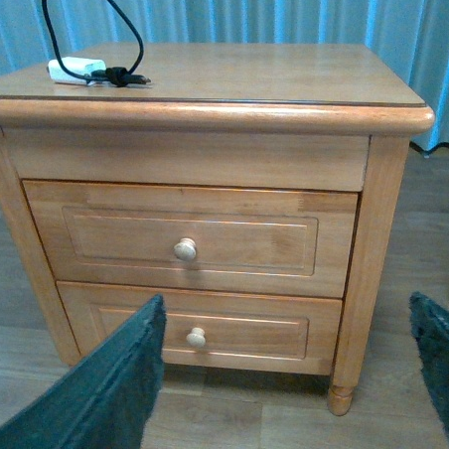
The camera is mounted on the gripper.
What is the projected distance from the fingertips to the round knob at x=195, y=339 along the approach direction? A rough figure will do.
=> 291 mm
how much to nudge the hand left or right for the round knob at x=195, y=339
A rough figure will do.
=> 81 mm to the left
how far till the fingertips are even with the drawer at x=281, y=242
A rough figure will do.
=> 291 mm
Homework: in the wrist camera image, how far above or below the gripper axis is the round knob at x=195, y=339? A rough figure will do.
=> 330 mm down
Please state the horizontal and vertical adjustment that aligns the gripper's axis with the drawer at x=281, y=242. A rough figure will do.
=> 26 mm to the right / 177 mm down
